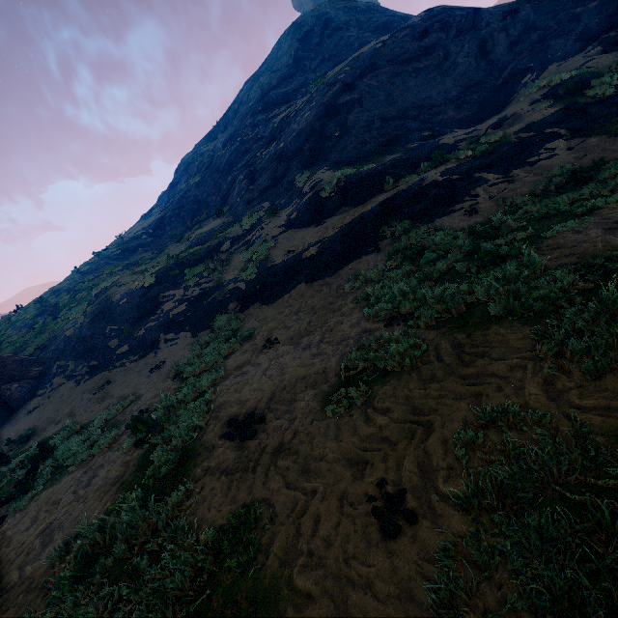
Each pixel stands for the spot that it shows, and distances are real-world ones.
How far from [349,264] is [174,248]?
16.5 metres

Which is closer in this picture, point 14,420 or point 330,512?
point 330,512

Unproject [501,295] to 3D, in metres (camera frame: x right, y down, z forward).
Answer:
(2.90, -0.20, 4.66)

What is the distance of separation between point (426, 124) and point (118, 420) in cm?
1867

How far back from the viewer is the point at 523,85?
15.6m

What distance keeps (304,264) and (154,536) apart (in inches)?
352

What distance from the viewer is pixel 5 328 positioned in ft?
77.5

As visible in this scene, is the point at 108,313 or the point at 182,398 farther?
the point at 108,313

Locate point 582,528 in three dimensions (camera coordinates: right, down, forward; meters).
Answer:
(1.67, 1.34, 1.88)

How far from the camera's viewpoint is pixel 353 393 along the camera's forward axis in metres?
4.27

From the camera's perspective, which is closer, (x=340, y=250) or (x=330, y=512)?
(x=330, y=512)

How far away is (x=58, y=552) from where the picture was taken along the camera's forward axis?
414cm

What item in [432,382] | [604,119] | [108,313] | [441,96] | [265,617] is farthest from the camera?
[441,96]

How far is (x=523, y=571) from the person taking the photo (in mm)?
1855

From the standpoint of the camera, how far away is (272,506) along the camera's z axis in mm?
3271

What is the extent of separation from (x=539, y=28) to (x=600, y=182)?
52.8 feet

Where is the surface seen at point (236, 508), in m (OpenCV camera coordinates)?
(-0.82, 2.23, 3.46)

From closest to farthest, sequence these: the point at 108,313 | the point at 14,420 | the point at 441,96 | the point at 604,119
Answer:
the point at 604,119, the point at 14,420, the point at 108,313, the point at 441,96

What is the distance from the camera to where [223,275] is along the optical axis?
14211 millimetres

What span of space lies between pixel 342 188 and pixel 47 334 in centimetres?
1889

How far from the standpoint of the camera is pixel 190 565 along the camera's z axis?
302cm

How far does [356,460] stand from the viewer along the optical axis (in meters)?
3.29

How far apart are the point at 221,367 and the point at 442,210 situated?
8402 mm
